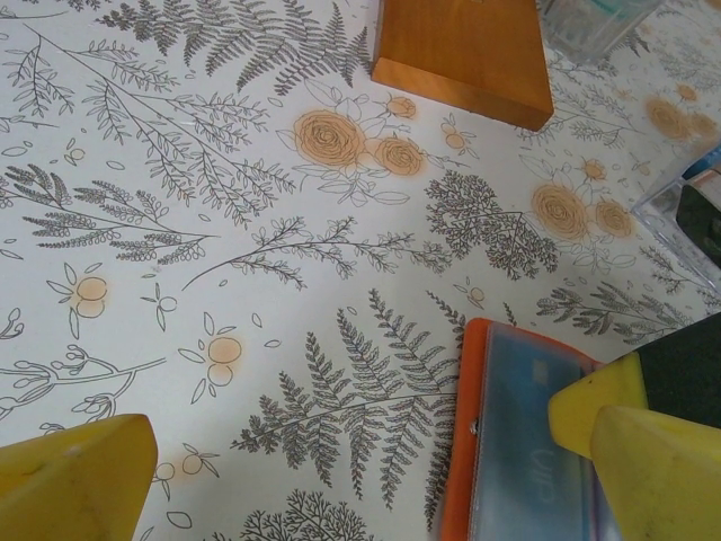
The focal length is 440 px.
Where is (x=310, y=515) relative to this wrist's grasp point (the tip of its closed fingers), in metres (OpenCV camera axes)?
(-0.022, 0.057, 0.069)

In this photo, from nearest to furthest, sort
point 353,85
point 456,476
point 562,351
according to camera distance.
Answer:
1. point 456,476
2. point 562,351
3. point 353,85

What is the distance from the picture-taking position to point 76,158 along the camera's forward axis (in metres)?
0.197

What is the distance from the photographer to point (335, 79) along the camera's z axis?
10.42 inches

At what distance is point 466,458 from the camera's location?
0.582 feet

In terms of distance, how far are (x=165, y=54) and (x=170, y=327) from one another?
0.155 metres

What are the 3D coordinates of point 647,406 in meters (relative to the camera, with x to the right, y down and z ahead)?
(0.075, 0.036, 0.115)

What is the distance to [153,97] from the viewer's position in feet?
0.730

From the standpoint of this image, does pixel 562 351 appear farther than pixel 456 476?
Yes

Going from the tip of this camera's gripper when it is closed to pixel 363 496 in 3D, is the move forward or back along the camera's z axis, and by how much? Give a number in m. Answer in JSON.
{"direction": "forward", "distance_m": 0.076}

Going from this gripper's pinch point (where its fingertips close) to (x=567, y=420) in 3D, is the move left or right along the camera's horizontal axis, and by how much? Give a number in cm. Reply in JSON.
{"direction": "right", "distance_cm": 6.3}

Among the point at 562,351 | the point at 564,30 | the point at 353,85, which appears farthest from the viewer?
the point at 564,30

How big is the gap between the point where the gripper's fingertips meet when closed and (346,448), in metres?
0.091

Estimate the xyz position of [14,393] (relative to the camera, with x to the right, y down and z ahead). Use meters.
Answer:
(-0.123, 0.043, 0.153)

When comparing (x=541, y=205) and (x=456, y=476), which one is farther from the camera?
(x=541, y=205)

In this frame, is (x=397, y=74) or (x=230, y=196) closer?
(x=230, y=196)

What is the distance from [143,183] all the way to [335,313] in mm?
107

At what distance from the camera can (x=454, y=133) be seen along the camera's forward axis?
0.897ft

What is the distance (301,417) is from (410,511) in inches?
2.24

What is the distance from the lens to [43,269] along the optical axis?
17.3 centimetres

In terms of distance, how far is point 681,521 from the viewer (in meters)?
0.069

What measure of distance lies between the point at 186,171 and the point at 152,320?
75 mm

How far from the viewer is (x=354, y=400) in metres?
0.185

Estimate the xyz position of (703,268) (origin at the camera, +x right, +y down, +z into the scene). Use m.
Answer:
(0.222, -0.002, 0.284)

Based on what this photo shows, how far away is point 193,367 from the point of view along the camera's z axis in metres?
0.173

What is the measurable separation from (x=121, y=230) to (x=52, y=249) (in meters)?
0.026

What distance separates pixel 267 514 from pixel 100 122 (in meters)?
0.190
